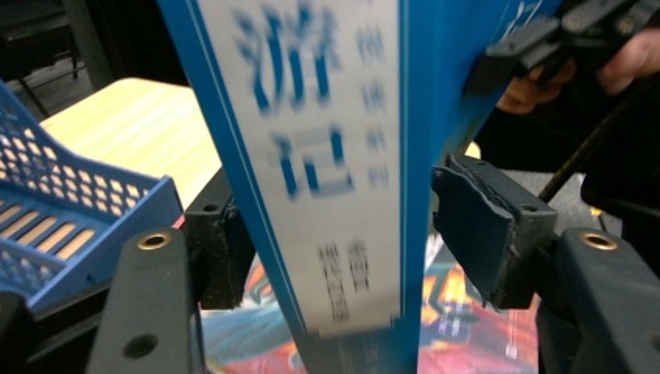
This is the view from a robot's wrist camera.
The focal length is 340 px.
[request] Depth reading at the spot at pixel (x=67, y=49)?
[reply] 71.3 inches
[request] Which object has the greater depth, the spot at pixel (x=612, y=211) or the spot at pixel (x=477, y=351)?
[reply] the spot at pixel (x=612, y=211)
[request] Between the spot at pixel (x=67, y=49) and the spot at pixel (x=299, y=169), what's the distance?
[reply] 93.2 inches
